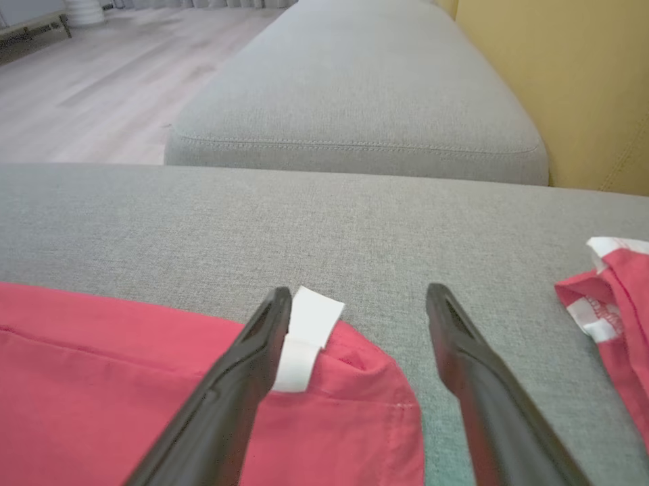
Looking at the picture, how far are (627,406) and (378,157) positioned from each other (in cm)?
36.7

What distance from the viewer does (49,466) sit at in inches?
4.96

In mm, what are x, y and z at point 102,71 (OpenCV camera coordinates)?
(-1138, -883, 1845)

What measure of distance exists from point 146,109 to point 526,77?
1.39 metres

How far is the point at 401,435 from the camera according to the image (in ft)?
0.41

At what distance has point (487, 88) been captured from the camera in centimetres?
54.2

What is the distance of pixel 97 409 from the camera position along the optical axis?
0.14m

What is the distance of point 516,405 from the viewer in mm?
63

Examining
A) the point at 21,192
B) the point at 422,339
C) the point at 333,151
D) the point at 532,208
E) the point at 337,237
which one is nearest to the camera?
the point at 422,339

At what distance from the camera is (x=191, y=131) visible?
47.8cm

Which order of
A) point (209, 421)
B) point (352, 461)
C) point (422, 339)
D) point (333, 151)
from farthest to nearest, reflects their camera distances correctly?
point (333, 151) > point (422, 339) > point (352, 461) > point (209, 421)

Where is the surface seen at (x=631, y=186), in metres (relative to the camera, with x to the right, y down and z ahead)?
(0.378, -0.072, 0.378)

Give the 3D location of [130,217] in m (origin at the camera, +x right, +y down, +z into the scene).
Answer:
(-0.144, -0.019, 0.262)

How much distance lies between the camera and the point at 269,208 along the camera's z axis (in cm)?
26.7

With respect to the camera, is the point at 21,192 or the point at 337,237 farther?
the point at 21,192

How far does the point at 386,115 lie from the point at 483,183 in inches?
7.99

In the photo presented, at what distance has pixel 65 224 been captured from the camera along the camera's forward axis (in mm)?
258

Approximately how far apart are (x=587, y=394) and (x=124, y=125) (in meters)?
1.56

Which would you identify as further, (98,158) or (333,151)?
(98,158)

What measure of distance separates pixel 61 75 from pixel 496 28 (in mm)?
2052

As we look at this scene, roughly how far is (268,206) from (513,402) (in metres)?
0.23

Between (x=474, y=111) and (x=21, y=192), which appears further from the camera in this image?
(x=474, y=111)

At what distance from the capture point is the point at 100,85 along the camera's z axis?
5.492 feet
